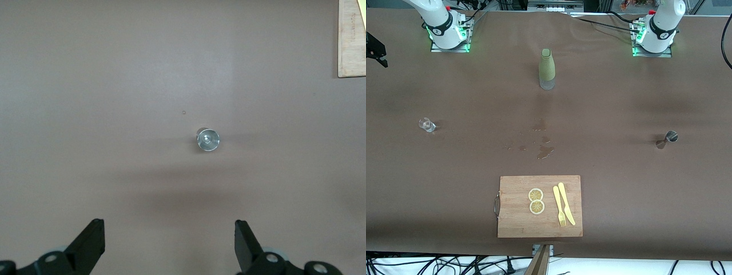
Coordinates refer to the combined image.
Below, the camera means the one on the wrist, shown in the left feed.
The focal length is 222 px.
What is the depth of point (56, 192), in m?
0.613
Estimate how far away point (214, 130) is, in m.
0.594
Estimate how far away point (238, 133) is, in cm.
59.6
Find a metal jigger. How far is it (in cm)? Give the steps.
Location: (207, 139)
Opposite edges: (198, 144), (218, 134)
Span in the image = √((218 - 198)² + (144 - 134)²) = 22 px
Real span ≈ 4.9 cm
Distance from the camera = focal length × real span / span in the image = 222 × 4.9 / 22 = 49.4 cm
